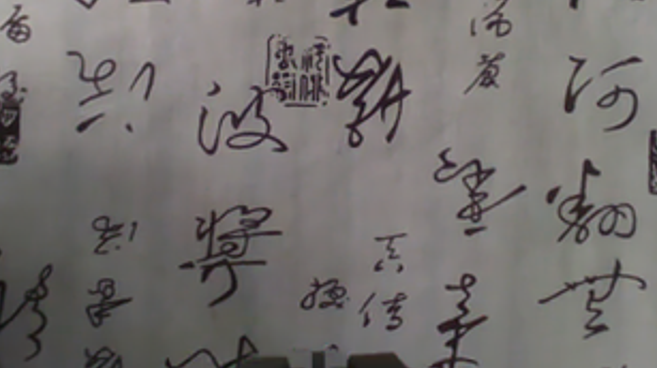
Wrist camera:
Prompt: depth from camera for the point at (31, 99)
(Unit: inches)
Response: about 16.6 inches

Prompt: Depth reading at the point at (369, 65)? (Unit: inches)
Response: about 16.6 inches

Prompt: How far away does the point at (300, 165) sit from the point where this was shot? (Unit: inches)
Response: about 16.7 inches

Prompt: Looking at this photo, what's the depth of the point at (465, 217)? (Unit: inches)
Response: about 16.8 inches

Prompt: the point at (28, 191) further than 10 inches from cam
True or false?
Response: true

